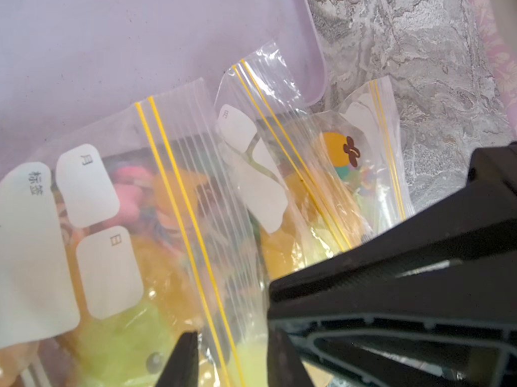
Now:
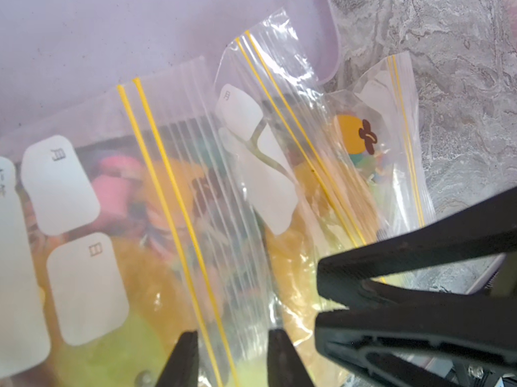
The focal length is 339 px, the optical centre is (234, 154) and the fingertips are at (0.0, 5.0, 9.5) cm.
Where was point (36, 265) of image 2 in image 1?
[68, 251]
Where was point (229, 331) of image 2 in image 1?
[230, 319]
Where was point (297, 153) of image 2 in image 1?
[288, 165]
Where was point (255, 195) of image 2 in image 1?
[251, 199]
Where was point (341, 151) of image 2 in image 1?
[327, 164]
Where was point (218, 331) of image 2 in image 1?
[221, 318]
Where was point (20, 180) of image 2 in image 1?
[54, 182]
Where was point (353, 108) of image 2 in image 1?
[339, 127]
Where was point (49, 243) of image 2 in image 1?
[78, 234]
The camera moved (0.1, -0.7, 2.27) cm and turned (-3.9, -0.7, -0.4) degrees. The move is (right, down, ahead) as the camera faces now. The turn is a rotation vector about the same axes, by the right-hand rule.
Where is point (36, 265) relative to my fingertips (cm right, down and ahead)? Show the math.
Match in image 1: (68, 251)
Lens distortion: small
With the camera's turn undone = (68, 251) rotated by (3.9, 0.7, 0.4) degrees = (75, 225)
Shift in y = 225 - 265 = -40 px
Pixels from centre = 225 - 154 = 71 px
Depth = (focal length * move down - pixels from centre * move ahead) / shift = (339 * (-0.7) - 71 * 2.27) / (-40) = (-237.3 - 161.17) / (-40) = -398.47 / (-40) = 10.0 cm
Right of the camera: about -5.8 cm
Down from the camera: about 3.1 cm
From the fingertips = (right, down, depth) - fingertips = (-5.8, 3.1, 10.0) - (0.0, 5.0, 9.5) = (-5.8, -1.9, 0.5) cm
Between the fingers? no
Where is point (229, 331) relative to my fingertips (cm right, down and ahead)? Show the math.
Match in image 1: (230, 319)
Lens distortion: small
With the camera's turn undone = (230, 319) rotated by (3.9, 0.7, 0.4) degrees = (233, 291)
Shift in y = 291 - 331 = -40 px
Pixels from centre = 291 - 154 = 137 px
Depth = (focal length * move down - pixels from centre * move ahead) / shift = (339 * (-0.7) - 137 * 2.27) / (-40) = (-237.3 - 310.99) / (-40) = -548.29 / (-40) = 13.7 cm
Right of the camera: about -0.2 cm
Down from the camera: about 6.7 cm
From the fingertips = (right, down, depth) - fingertips = (-0.2, 6.7, 13.7) - (0.0, 5.0, 9.5) = (-0.2, 1.7, 4.2) cm
Between the fingers? no
